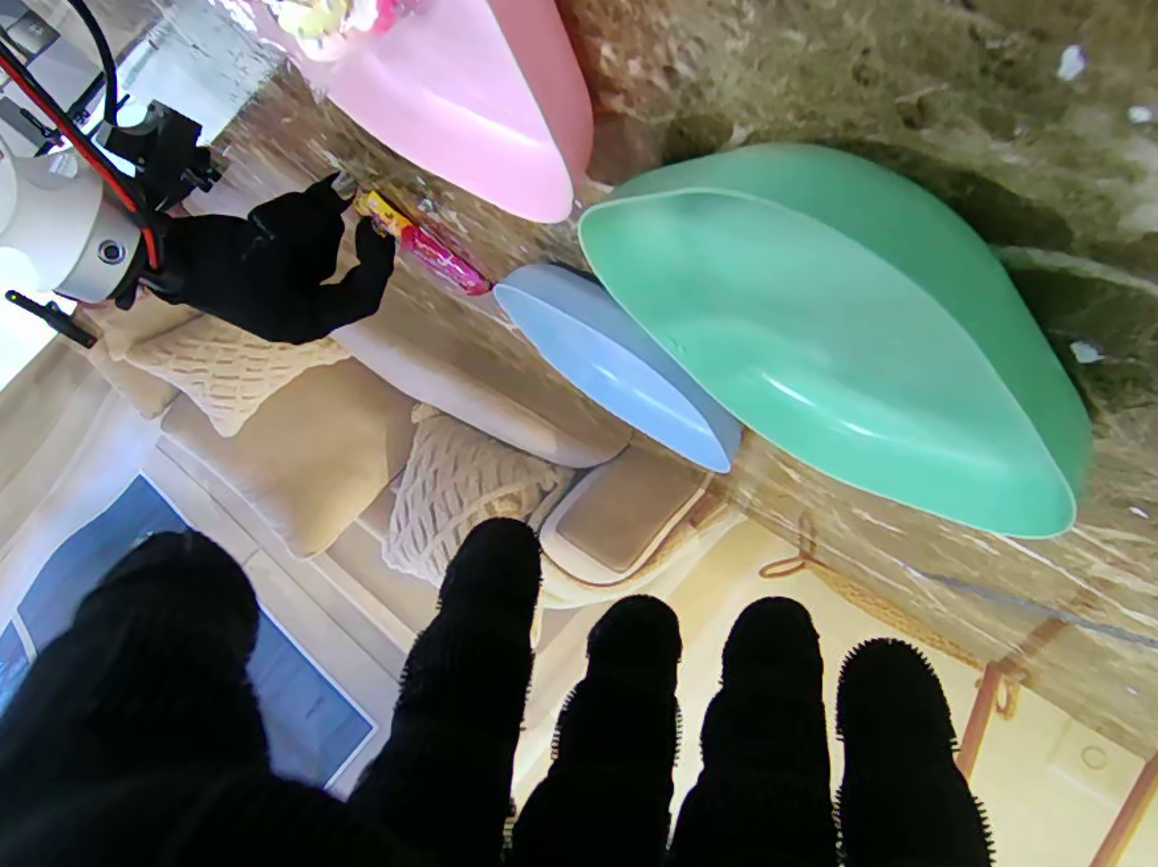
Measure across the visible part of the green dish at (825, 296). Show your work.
Real size ≈ 12.1 cm
Edges: (674, 165), (1074, 515)
Apparent size = √((1074 − 674)² + (515 − 165)²) = 532 px
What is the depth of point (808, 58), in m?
0.129
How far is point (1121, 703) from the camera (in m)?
0.369
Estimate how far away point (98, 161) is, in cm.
36.5
